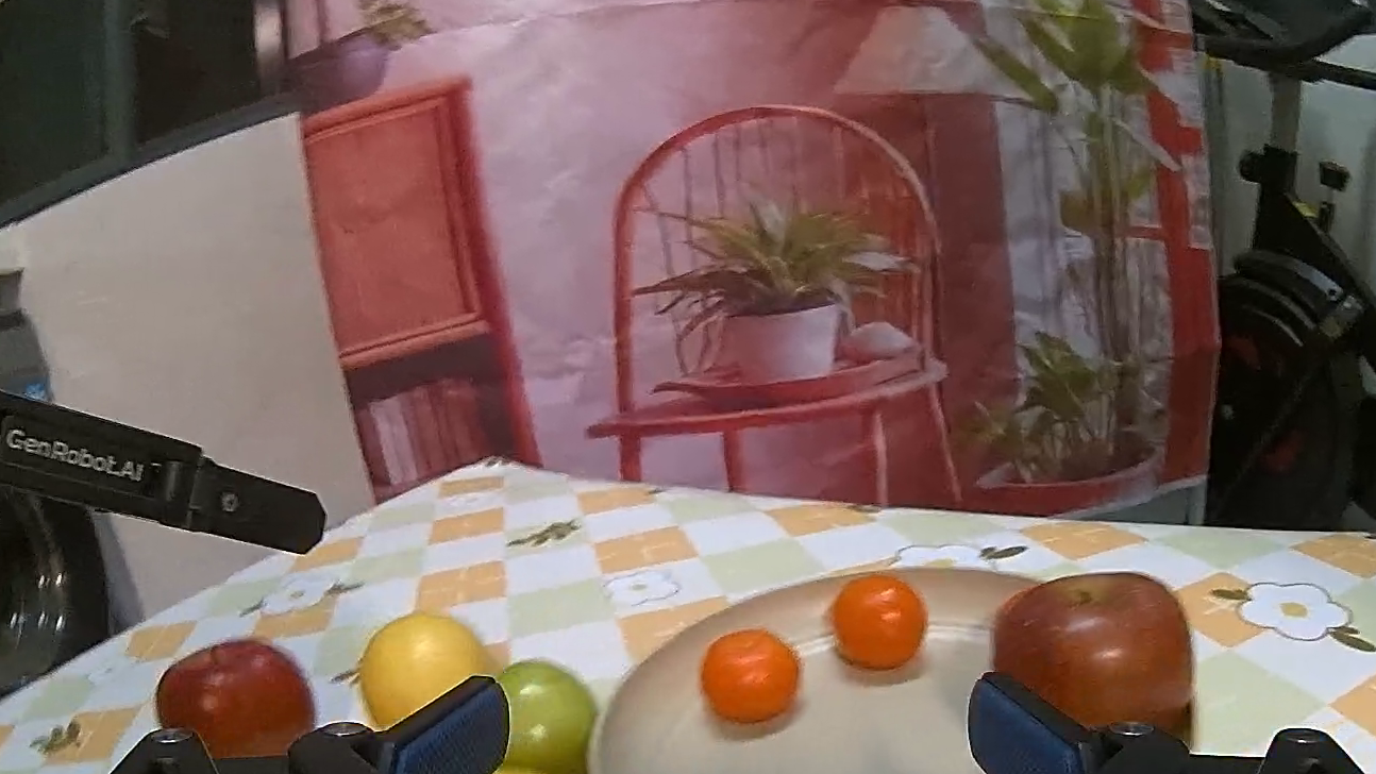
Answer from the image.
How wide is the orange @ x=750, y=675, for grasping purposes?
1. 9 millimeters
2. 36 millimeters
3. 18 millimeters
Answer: 2
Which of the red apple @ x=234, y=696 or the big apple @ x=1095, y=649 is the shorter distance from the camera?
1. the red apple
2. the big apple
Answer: 2
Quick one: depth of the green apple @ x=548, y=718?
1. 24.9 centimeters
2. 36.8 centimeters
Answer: 1
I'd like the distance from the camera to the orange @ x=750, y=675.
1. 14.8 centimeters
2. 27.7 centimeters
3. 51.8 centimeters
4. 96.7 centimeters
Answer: 2
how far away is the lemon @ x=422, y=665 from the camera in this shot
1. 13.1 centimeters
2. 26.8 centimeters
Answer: 2
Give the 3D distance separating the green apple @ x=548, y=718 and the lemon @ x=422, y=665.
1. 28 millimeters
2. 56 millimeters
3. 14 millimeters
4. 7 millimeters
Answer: 2
